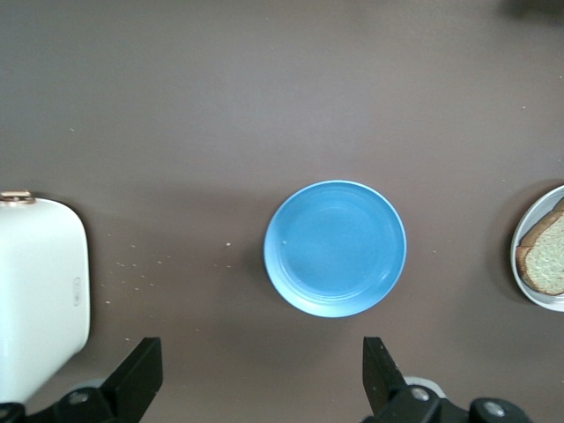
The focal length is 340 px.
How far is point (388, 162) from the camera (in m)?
0.48
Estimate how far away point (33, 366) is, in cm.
37.7
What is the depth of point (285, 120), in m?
0.46
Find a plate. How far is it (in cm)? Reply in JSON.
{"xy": [336, 242], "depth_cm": 49.2}
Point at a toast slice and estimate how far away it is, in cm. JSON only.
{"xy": [539, 255], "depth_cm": 49.6}
